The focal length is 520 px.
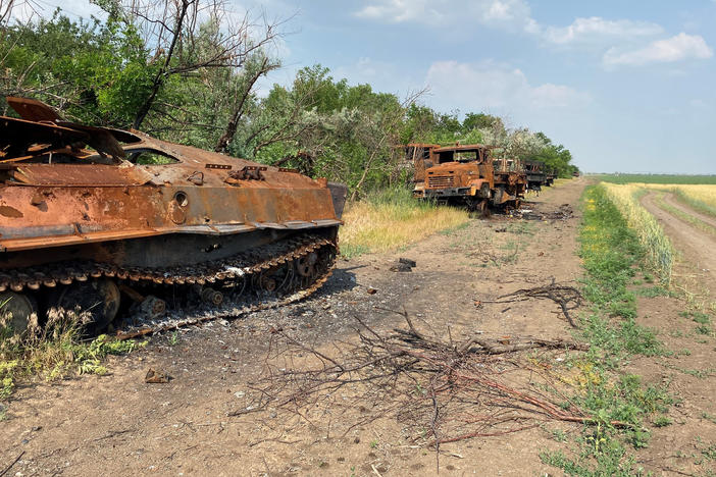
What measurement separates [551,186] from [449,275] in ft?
138

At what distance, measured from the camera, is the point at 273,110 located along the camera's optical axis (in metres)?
14.9

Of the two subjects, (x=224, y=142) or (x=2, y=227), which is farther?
(x=224, y=142)

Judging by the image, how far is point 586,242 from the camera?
1317 centimetres

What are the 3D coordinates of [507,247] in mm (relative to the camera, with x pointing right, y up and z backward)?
(3559, -206, -12375)

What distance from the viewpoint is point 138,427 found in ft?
12.2

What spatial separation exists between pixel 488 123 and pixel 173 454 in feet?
133

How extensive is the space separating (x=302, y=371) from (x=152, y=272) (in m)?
1.97

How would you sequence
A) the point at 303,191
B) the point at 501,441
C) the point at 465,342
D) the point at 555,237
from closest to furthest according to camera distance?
the point at 501,441
the point at 465,342
the point at 303,191
the point at 555,237

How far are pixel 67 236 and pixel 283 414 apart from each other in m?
2.53

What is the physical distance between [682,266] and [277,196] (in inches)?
316

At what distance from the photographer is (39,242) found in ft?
14.4

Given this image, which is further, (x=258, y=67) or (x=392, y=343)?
(x=258, y=67)

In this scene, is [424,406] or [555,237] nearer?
[424,406]

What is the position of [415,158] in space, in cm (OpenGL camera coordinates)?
(222, 309, -2006)

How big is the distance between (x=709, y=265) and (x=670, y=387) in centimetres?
756

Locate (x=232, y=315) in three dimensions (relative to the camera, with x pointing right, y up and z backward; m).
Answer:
(-1.49, -0.91, -6.16)

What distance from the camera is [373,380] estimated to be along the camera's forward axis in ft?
15.0

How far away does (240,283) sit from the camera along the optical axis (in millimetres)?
6746

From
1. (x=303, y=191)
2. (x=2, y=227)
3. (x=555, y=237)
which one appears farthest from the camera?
(x=555, y=237)

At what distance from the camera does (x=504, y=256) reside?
11227 millimetres

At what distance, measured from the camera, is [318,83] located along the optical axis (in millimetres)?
17672

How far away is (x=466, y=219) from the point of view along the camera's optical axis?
58.0 feet
